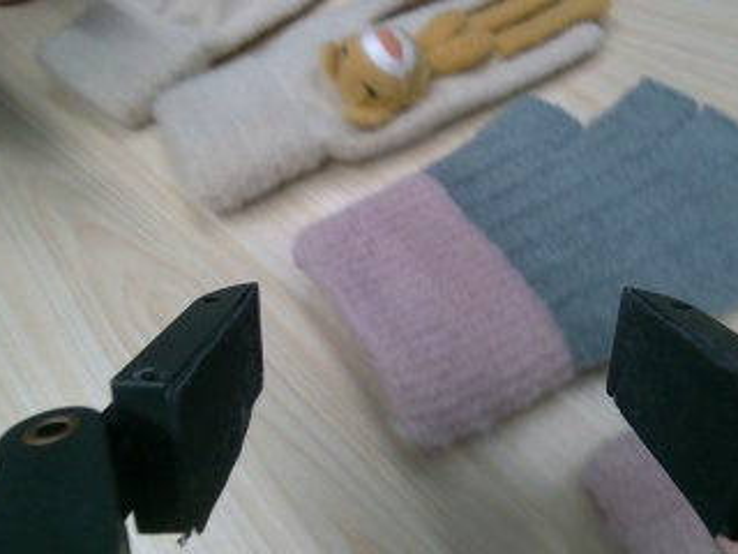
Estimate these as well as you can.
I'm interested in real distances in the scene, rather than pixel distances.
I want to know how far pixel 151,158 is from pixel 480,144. 139 mm
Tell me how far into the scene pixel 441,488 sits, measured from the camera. 133 mm
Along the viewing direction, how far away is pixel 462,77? 203 mm
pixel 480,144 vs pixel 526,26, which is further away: pixel 526,26
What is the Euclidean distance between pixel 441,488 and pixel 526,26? 189 mm
